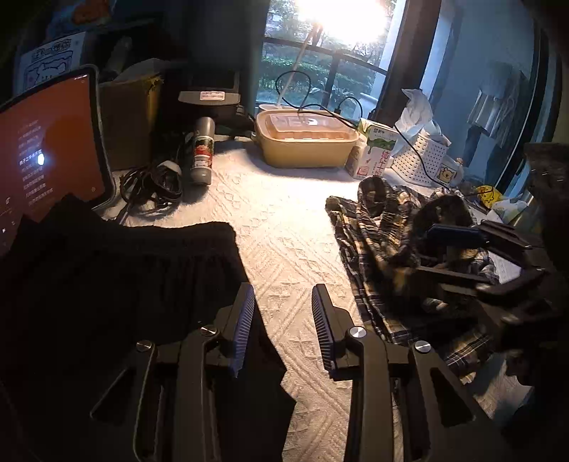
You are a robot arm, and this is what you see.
If I'm looking through this camera, how far away is the cream lidded container @ <306, 142>?
Answer:
I'd estimate 29.5 cm.
Checking: how far is the white perforated basket @ <409, 165> from my camera right now?
Answer:
The depth is 40.1 cm.
Calculate the distance from the grey spray can @ <203, 151> to the white textured tablecloth @ <285, 227>.
Answer:
Looks like 13.1 cm.
What's the depth of the milk carton @ <373, 152> in this frame?
Answer:
About 33.8 cm.
When you look at this picture and think about how far things are from the camera, which would you say is nearer, the black garment @ <125, 284> or point <196, 152>?
Answer:
The black garment @ <125, 284>, I think.
If I'm looking through this camera, how far away is the grey spray can @ <203, 151>?
Answer:
It's about 23.3 cm away.
Distance of the white textured tablecloth @ <285, 227> from the lens?
Answer:
Estimated at 23.4 cm.
